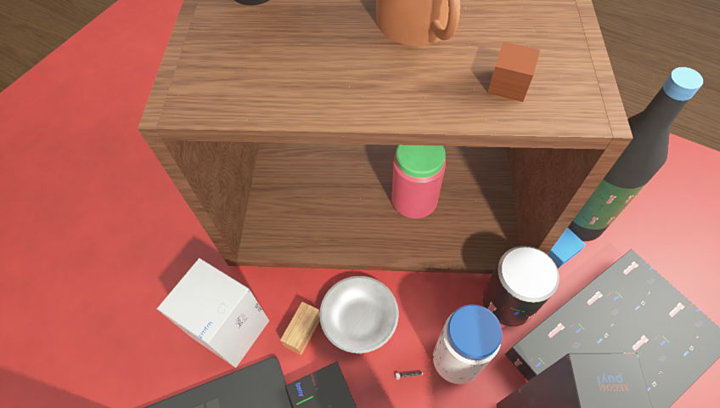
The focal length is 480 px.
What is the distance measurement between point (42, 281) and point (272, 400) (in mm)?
401

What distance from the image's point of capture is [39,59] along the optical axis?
7.581 ft

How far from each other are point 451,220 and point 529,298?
7.62 inches

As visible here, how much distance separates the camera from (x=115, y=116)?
34.89 inches

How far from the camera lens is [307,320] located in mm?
647

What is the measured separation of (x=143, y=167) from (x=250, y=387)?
0.424 metres

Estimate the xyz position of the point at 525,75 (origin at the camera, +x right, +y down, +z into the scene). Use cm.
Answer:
(14.7, -11.4, 42.7)

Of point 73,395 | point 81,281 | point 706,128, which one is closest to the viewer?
point 73,395

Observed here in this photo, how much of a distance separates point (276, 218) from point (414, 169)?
240 millimetres

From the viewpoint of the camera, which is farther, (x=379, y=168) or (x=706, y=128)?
(x=706, y=128)

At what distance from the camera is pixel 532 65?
431 mm

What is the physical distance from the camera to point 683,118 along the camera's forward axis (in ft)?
6.631

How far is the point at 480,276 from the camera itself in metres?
0.708

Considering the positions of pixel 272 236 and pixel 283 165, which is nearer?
pixel 272 236

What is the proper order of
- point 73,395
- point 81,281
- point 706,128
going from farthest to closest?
point 706,128 → point 81,281 → point 73,395

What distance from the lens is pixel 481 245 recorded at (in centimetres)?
71.5

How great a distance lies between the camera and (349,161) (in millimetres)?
798

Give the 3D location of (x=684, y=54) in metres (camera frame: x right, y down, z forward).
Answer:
(1.486, -0.682, 2.208)

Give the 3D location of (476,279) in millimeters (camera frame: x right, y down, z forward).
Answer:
(171, 110, 706)

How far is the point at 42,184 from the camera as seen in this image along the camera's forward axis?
2.667ft

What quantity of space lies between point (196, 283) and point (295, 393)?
18.5cm

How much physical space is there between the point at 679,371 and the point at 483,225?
303 millimetres
